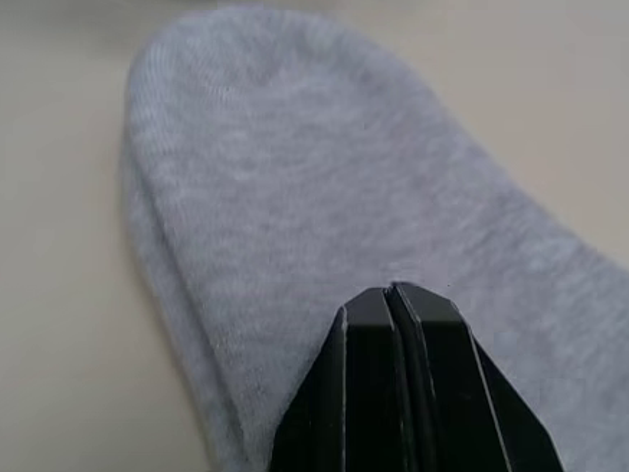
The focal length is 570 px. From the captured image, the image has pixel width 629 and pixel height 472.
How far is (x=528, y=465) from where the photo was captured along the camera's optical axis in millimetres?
58

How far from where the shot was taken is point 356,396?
64mm

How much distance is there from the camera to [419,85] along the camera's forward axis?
5.57 inches

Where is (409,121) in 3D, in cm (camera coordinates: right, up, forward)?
(2.3, 2.7, 13.3)

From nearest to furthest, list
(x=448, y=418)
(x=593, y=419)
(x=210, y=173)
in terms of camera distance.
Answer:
(x=448, y=418)
(x=593, y=419)
(x=210, y=173)

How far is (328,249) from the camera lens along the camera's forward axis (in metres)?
0.109

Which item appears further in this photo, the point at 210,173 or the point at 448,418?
the point at 210,173

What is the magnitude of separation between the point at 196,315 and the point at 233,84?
0.196ft

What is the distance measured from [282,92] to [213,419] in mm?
80

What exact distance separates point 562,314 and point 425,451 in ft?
0.173

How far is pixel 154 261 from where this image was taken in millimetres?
111

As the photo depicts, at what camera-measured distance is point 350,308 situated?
3.08 inches

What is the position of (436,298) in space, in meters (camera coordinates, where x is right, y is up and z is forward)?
(0.018, -0.009, 0.081)

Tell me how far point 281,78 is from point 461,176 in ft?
0.165

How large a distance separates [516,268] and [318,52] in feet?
0.246

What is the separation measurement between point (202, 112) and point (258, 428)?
0.073 metres

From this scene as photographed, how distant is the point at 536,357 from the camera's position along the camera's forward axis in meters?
0.094

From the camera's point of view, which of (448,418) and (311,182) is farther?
(311,182)

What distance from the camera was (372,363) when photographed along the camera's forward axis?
0.068 m

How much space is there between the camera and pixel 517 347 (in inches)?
3.79

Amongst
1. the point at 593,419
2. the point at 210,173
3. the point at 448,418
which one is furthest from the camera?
the point at 210,173

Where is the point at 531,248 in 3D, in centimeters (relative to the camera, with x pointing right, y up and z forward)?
(4.3, -0.2, 10.9)

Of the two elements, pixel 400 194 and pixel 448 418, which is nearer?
pixel 448 418
